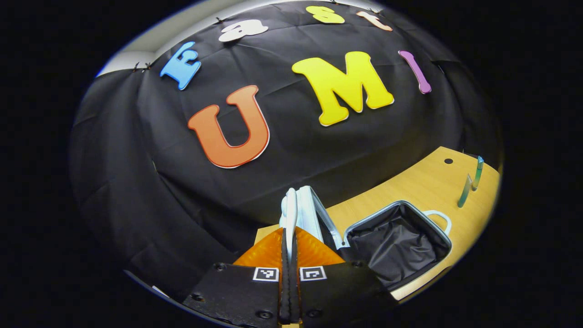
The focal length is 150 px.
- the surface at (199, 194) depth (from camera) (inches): 21.9
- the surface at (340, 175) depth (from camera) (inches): 20.6
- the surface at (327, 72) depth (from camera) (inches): 16.1
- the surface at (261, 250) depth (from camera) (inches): 3.6
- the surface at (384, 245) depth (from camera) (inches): 10.8
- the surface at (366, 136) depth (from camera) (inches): 18.5
